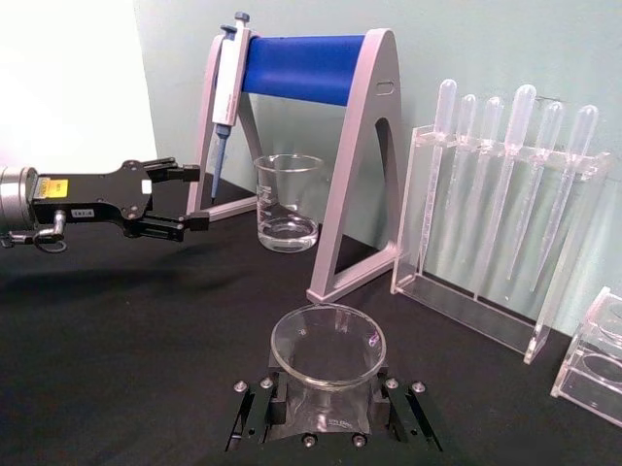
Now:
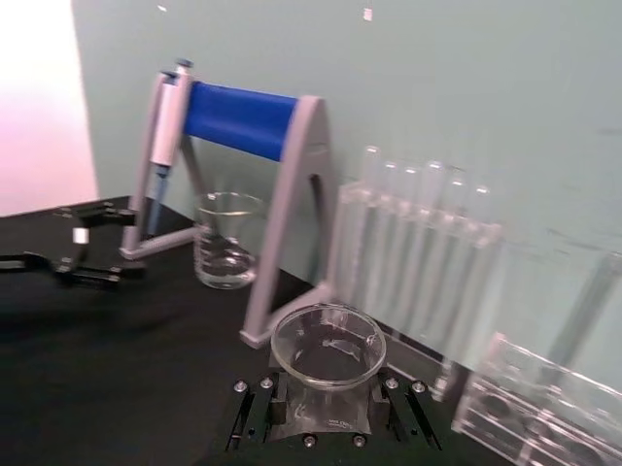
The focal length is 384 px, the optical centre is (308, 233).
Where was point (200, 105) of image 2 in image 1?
[259, 59]
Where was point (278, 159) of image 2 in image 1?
[344, 103]
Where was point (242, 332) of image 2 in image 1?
[309, 291]
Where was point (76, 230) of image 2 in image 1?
[143, 182]
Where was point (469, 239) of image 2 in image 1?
[567, 175]
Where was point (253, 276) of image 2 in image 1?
[315, 240]
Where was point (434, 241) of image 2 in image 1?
[521, 186]
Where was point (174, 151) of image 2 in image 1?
[234, 110]
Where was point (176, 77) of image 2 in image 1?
[234, 31]
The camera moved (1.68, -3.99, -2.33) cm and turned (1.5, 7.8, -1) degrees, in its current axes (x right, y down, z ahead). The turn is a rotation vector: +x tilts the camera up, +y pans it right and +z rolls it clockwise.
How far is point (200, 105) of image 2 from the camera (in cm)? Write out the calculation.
In image 1: (259, 59)
Lens distortion: small
With the camera's turn undone = (259, 59) rotated by (-1.5, -7.8, 1) degrees = (209, 65)
Shift in y = 65 - 105 = -40 px
Pixels from centre = 65 - 233 = -168 px
Depth = (focal length * move down - pixels from centre * move ahead) / shift = (384 * (-3.99) - (-168) * (-2.33)) / (-40) = (-1532.16 - 391.44) / (-40) = -1923.6 / (-40) = 48.1 cm
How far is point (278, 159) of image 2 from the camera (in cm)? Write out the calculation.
In image 1: (344, 103)
Lens distortion: small
With the camera's turn undone = (344, 103) rotated by (-1.5, -7.8, 1) degrees = (294, 115)
Shift in y = 115 - 159 = -44 px
Pixels from centre = 115 - 233 = -118 px
Depth = (focal length * move down - pixels from centre * move ahead) / shift = (384 * (-3.99) - (-118) * (-2.33)) / (-44) = (-1532.16 - 274.94) / (-44) = -1807.1 / (-44) = 41.1 cm
